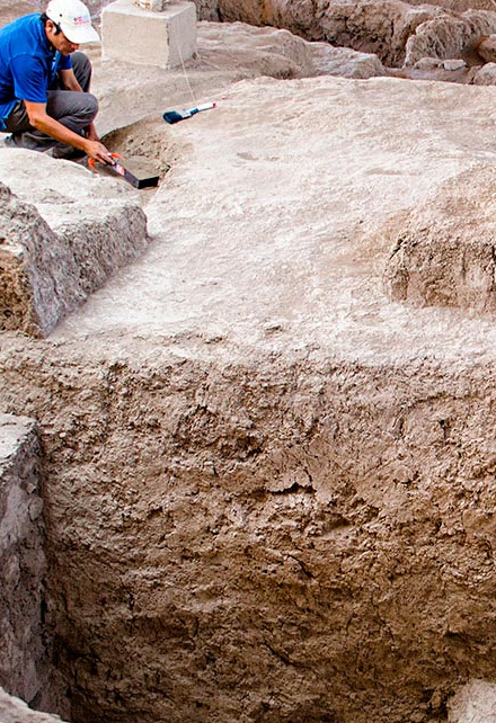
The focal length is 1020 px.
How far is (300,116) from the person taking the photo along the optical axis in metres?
5.10

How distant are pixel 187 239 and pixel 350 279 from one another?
2.49 feet

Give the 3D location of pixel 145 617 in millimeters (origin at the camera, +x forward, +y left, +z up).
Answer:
(2999, 301, -757)

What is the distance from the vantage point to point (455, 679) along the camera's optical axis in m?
2.86

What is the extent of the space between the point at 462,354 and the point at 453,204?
706 millimetres

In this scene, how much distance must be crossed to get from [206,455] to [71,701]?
99 cm

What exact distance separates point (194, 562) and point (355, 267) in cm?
107

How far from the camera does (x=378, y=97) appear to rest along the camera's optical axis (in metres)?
5.32

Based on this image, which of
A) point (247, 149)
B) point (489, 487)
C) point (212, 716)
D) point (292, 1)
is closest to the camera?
point (489, 487)

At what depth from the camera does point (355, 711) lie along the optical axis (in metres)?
3.00

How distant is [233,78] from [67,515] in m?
3.98

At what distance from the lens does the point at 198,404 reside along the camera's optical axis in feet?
9.07

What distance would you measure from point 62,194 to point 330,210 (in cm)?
104

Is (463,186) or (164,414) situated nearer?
(164,414)

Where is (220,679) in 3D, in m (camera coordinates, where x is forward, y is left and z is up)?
(3.04, 0.08, -0.95)

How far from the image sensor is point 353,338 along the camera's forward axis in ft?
9.21

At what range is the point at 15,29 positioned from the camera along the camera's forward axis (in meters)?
4.87

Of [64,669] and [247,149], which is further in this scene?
[247,149]

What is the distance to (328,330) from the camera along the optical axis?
286cm

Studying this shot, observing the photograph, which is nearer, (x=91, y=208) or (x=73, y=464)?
(x=73, y=464)

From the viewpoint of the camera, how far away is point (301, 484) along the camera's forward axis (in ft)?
9.01

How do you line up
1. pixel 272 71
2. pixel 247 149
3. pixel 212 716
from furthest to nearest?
pixel 272 71 → pixel 247 149 → pixel 212 716

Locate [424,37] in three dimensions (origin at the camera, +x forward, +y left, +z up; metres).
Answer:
(8.10, -1.40, 2.57)
